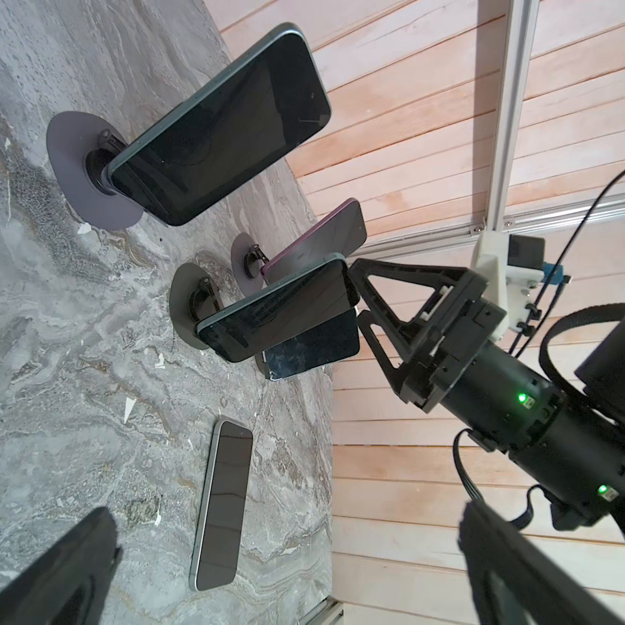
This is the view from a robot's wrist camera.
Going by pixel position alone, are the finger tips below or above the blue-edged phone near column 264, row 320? below
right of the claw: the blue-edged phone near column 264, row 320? no
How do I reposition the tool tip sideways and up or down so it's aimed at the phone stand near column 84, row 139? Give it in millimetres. left: 151 millimeters, up: 85 millimeters
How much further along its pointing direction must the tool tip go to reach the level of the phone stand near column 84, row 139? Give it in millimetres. 238 millimeters
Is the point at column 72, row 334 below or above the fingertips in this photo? above
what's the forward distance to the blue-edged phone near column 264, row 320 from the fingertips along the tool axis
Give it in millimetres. 229 millimeters
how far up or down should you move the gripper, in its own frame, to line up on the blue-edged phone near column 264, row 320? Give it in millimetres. down: 55 millimeters
